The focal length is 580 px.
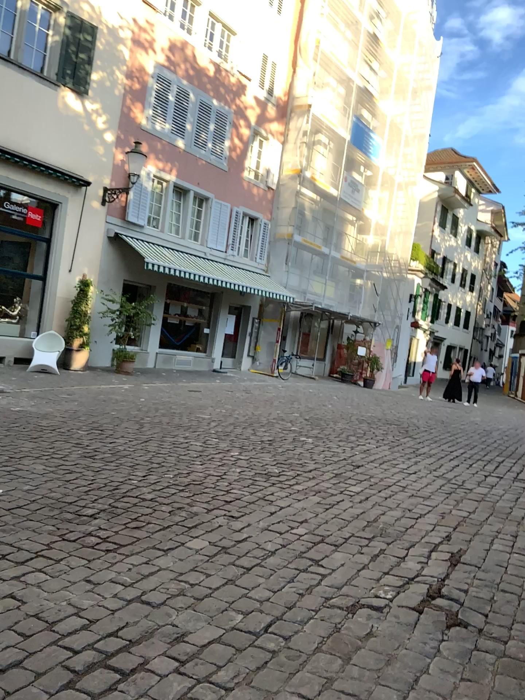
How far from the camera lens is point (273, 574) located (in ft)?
10.4

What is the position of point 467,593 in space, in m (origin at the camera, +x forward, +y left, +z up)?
(3.11, -1.10, -1.34)

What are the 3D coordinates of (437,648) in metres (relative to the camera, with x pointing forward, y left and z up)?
(2.51, -0.76, -1.32)

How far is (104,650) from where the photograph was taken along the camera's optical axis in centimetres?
229

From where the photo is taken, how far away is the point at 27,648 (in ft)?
7.46

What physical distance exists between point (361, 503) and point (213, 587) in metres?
2.18

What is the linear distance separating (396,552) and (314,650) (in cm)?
143

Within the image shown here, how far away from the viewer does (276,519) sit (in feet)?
13.7

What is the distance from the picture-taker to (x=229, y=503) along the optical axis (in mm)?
4496

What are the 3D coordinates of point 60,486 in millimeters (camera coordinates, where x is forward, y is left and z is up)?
(4477, 1543, -1106)

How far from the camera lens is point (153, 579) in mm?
2977

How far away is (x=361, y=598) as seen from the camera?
9.64 ft

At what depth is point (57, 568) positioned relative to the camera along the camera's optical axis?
3020 millimetres

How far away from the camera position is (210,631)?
8.20 feet
